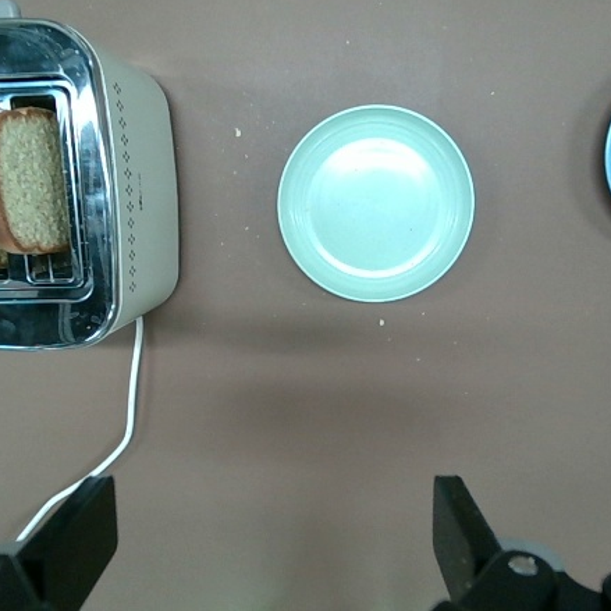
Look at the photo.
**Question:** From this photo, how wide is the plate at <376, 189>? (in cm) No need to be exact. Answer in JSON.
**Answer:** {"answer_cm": 20}

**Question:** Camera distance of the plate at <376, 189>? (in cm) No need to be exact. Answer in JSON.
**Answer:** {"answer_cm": 56}

